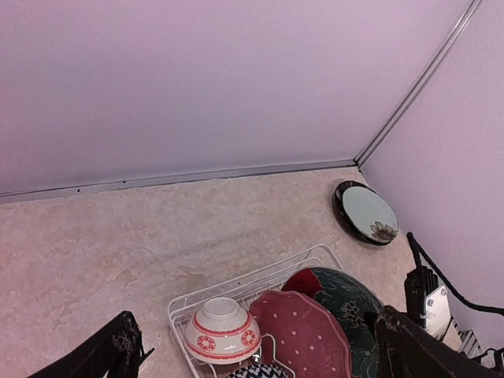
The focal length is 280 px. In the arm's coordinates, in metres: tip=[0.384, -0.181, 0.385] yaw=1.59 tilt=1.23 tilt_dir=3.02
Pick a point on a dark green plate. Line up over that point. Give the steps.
Dark green plate: at (354, 304)
Going straight down, the gripper lands at: (169, 377)
Offset right in the picture: about 0.214 m
Offset up in the picture: about 0.087 m
Picture right, in the arm's axes = (cos(yaw), sin(yaw)) = (cos(1.59), sin(1.59)) = (-0.019, 1.000)
Picture up, in the arm's axes = (-sin(yaw), cos(yaw)) = (-1.000, -0.019)
Move = offset right * picture right + offset up * picture up = 0.214 * (-0.019, 1.000) + 0.087 * (-1.000, -0.019) = (-0.091, 0.212) m
New position = tip + move = (0.384, -0.181) + (-0.091, 0.212) = (0.293, 0.031) m
Length of the move = sqrt((-0.091)^2 + 0.212^2) = 0.231 m
Lined up already (within 0.02 m)? 0.231 >= 0.02, so no
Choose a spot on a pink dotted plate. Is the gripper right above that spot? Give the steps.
Pink dotted plate: at (303, 335)
Going straight down, the gripper lands at: (169, 377)
Offset right in the picture: about 0.152 m
Offset up in the picture: about 0.055 m
Picture right, in the arm's axes = (cos(yaw), sin(yaw)) = (cos(1.59), sin(1.59)) = (-0.019, 1.000)
Picture up, in the arm's axes = (-sin(yaw), cos(yaw)) = (-1.000, -0.019)
Move = offset right * picture right + offset up * picture up = 0.152 * (-0.019, 1.000) + 0.055 * (-1.000, -0.019) = (-0.058, 0.151) m
New position = tip + move = (0.384, -0.181) + (-0.058, 0.151) = (0.326, -0.030) m
Length of the move = sqrt((-0.058)^2 + 0.151^2) = 0.162 m
Lined up (within 0.02 m)? 0.162 >= 0.02, so no
